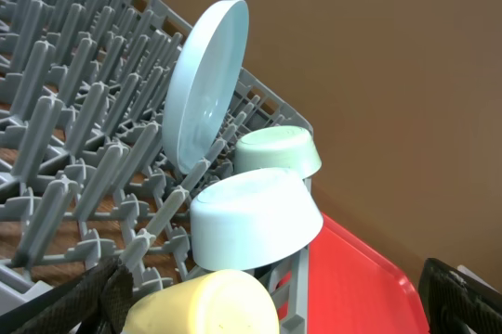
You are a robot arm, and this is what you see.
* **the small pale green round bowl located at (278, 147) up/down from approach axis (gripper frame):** 2.4 inches down
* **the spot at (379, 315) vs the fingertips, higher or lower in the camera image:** lower
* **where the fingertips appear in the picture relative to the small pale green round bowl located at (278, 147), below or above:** below
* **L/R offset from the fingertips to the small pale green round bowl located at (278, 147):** 0.1 inches to the right
